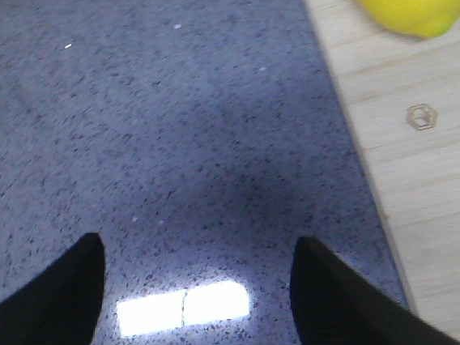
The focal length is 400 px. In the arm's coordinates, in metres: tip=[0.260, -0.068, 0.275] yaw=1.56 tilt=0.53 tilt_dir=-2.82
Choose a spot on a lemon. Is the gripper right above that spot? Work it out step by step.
Lemon: pixel (412, 3)
Where the gripper would land: (237, 231)
Offset right in the picture ≈ 0.095 m
Offset up in the picture ≈ 0.128 m
Picture right, in the arm's axes = (cos(yaw), sin(yaw)) = (cos(1.56), sin(1.56)) = (0.011, 1.000)
Picture up, in the arm's axes = (-sin(yaw), cos(yaw)) = (-1.000, 0.011)
Move = offset right * picture right + offset up * picture up = 0.095 * (0.011, 1.000) + 0.128 * (-1.000, 0.011) = (-0.127, 0.096) m
New position = tip + move = (0.260, -0.068) + (-0.127, 0.096) = (0.133, 0.028) m
Distance to move = sqrt((-0.127)^2 + 0.096^2) = 0.159 m
Lined up (within 0.02 m)? 0.159 >= 0.02, so no
